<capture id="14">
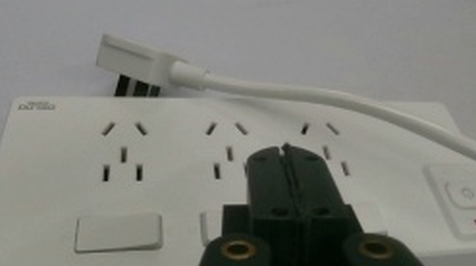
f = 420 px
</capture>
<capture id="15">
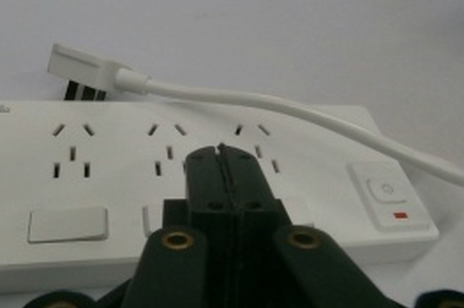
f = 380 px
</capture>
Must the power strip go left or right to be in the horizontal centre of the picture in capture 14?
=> right
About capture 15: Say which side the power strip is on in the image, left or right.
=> left
